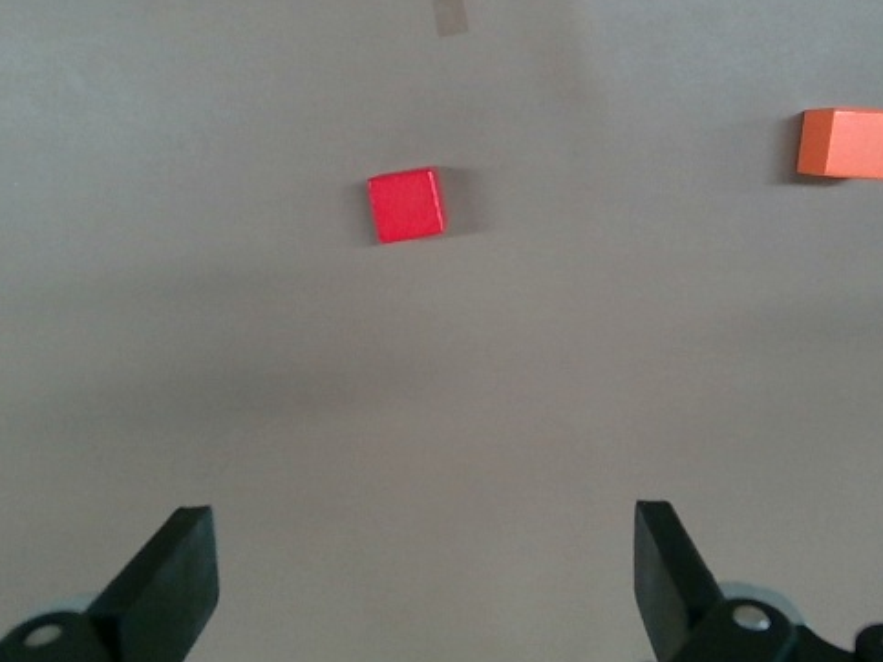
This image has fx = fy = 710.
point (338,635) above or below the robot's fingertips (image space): Below
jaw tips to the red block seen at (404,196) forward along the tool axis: 37cm
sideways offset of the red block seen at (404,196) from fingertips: Left 4cm
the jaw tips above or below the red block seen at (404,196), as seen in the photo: Below
